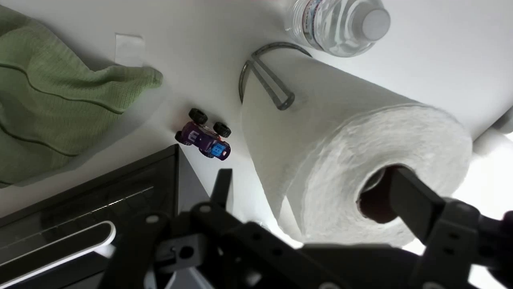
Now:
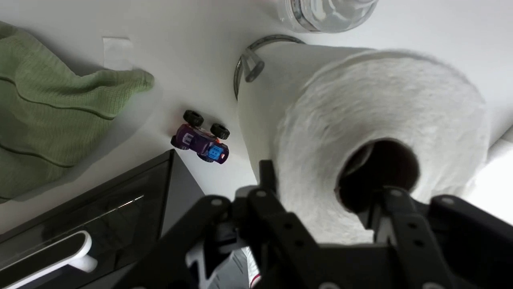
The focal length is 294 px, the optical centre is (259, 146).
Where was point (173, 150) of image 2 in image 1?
[177, 145]
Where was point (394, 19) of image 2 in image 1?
[387, 36]
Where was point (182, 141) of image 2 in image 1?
[188, 138]
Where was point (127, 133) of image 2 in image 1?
[133, 126]
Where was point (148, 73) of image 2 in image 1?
[157, 71]
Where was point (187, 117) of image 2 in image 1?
[192, 115]
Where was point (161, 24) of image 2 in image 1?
[174, 26]
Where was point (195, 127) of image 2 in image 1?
[199, 124]
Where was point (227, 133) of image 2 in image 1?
[229, 132]
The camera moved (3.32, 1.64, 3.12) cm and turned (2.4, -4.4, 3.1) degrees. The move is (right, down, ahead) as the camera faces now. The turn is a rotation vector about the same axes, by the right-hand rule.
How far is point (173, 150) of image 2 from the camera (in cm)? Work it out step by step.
In image 1: (177, 145)
Lens distortion: small
Without the rotation = (177, 145) rotated by (-2.4, 4.4, -3.1) degrees = (201, 161)
Shift in x = 201 − 173 = 28 px
Pixels from centre = 201 − 259 = -58 px
Depth = (focal length × move right − pixels from centre × move ahead) ÷ shift = (294 × 3.32 − (-58) × 3.12) ÷ 28 = (976.08 − (-180.96)) ÷ 28 = 1157.04 ÷ 28 = 41.3 cm
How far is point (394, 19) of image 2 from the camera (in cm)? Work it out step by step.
In image 1: (387, 36)
Lens distortion: small
Without the rotation = (387, 36) rotated by (-2.4, 4.4, -3.1) degrees = (407, 39)
Shift in y = 39 − 19 = 20 px
Pixels from centre = 39 − 146 = -107 px
Depth = (focal length × move down − pixels from centre × move ahead) ÷ shift = (294 × 1.64 − (-107) × 3.12) ÷ 20 = (482.16 − (-333.84)) ÷ 20 = 816 ÷ 20 = 40.8 cm
